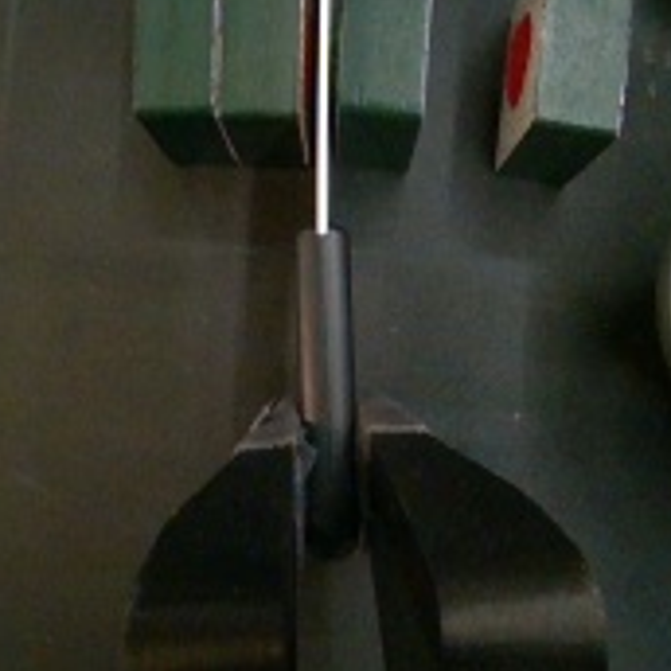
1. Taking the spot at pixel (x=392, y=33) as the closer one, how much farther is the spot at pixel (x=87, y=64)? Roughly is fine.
Looks like 0.05 metres.
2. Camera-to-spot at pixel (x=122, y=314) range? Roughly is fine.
I'd say 0.18 metres.
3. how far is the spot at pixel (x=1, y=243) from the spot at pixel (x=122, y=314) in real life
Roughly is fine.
approx 0.04 metres
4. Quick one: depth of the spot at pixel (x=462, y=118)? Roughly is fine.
About 0.18 metres.
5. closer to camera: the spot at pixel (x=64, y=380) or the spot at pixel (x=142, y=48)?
The spot at pixel (x=142, y=48) is nearer.
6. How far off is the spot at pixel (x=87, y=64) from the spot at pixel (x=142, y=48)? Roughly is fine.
That's roughly 0.06 metres.
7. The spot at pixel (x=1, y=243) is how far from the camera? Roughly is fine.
The camera is 0.18 metres from the spot at pixel (x=1, y=243).
